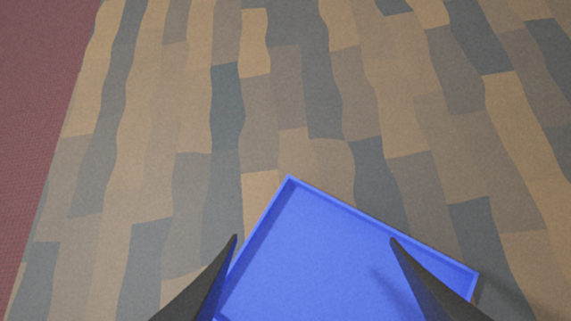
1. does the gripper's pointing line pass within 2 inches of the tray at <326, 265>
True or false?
false
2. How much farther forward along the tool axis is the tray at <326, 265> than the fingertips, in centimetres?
roughly 8.8 centimetres
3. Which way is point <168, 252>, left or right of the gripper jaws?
left
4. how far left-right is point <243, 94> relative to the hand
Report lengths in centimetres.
left by 7.8 centimetres
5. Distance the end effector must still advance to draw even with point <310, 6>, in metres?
roughly 0.323 metres
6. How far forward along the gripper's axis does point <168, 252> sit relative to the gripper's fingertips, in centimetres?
roughly 10.9 centimetres
